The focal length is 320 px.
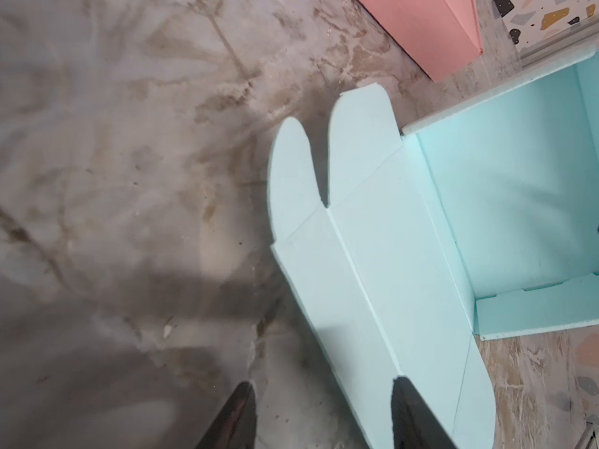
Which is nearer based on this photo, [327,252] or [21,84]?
[21,84]

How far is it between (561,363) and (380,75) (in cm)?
50.2

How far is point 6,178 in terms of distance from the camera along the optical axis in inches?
3.14

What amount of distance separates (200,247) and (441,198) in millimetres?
190

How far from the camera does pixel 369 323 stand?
0.127 m

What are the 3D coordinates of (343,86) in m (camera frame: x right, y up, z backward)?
(0.026, 0.074, -0.180)

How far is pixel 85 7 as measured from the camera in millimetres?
97

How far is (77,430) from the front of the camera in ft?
0.264

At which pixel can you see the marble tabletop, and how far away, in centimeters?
[22, 265], 7.9 centimeters

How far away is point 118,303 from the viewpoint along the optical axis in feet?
0.296

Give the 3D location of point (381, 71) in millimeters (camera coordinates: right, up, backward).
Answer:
(57, 98, -213)

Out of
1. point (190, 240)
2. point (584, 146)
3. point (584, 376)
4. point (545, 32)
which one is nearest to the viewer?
point (190, 240)

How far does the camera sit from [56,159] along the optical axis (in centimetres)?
8.6

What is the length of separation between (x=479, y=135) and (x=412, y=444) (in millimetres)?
198

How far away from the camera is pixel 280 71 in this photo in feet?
0.481

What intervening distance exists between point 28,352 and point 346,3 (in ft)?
0.710

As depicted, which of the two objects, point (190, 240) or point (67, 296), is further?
point (190, 240)

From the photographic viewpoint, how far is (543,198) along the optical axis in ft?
0.683
